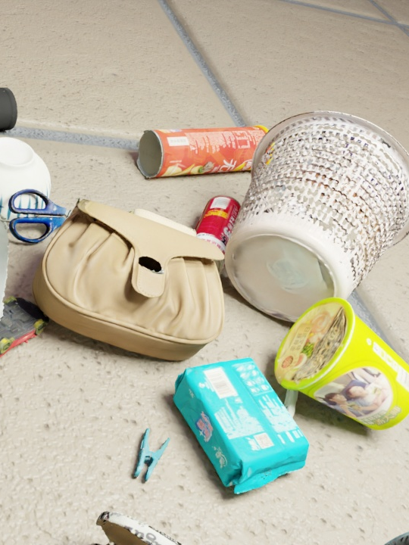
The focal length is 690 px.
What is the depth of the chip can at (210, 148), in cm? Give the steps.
Edge pixels: (137, 145), (261, 140)
Actual span across the line of sight ≈ 18.5 cm
Span in pixels = √((261 − 137)² + (145 − 140)²) = 124 px
Distance from the camera = focal length × actual span ÷ span in pixels = 690 × 18.5 ÷ 124 = 102.9 cm
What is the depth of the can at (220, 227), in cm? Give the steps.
Edge pixels: (226, 195), (209, 242)
Actual span across the line of sight ≈ 6.4 cm
Span in pixels = √((226 − 209)² + (242 − 195)²) = 50 px
Distance from the camera = focal length × actual span ÷ span in pixels = 690 × 6.4 ÷ 50 = 88.3 cm
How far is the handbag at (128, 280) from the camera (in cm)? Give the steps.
Edge pixels: (43, 254), (225, 314)
Actual span across the line of sight ≈ 20.3 cm
Span in pixels = √((225 − 43)² + (314 − 254)²) = 192 px
Distance from the camera = focal length × actual span ÷ span in pixels = 690 × 20.3 ÷ 192 = 73.0 cm
